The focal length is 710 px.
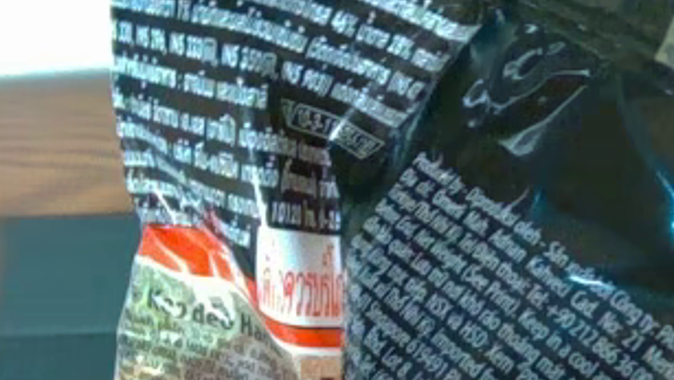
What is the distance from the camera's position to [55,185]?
0.514 meters

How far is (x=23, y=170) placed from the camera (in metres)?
0.524

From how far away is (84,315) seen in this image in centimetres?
47.6

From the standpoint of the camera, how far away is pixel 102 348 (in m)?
0.459

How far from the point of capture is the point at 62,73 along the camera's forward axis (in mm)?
544

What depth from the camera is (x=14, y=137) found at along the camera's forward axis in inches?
21.06

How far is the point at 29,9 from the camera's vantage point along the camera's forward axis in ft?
1.619

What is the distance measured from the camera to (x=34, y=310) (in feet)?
1.595
